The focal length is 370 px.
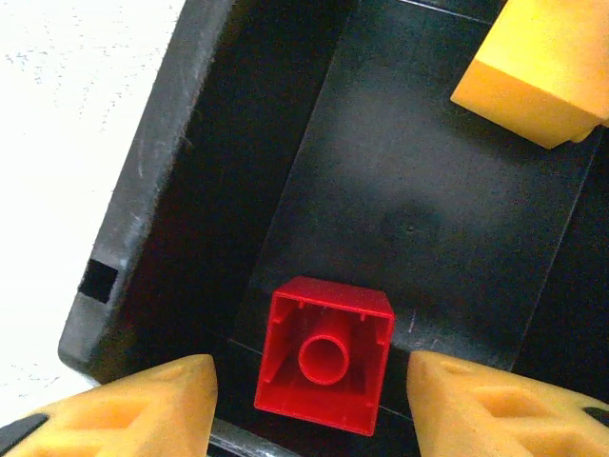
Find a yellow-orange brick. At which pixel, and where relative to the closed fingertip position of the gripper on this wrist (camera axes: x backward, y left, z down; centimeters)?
[533, 77], offset (-0.5, -5.9, -7.6)

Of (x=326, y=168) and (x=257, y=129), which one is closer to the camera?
(x=257, y=129)

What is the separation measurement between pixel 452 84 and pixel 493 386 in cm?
10.3

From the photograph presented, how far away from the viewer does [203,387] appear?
0.083 meters

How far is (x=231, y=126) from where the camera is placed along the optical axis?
0.082 meters

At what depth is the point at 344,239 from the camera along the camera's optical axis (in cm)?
13.6

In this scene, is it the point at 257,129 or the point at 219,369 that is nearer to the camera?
the point at 257,129

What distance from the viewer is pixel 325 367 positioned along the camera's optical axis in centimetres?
10.4

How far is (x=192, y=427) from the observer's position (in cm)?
7.6

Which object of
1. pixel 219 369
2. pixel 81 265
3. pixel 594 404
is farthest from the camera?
pixel 81 265

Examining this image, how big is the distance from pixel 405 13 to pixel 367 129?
4.4 cm

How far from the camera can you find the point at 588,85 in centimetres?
9.6

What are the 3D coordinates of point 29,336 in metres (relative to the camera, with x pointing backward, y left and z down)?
(-0.158, 0.119, 0.047)

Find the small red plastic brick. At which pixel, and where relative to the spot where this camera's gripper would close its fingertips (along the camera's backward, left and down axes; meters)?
(325, 357), offset (-0.014, -0.004, 0.002)

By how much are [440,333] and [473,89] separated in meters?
0.082

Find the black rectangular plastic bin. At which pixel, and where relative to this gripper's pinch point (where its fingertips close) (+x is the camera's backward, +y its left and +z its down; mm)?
(163, 171), offset (26, 27, -46)

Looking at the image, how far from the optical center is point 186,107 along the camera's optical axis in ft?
0.217

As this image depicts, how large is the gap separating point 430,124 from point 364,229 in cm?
4.4

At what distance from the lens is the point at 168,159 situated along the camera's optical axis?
67 millimetres

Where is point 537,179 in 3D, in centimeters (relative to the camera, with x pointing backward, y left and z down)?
(-12.6, -7.9, -1.7)
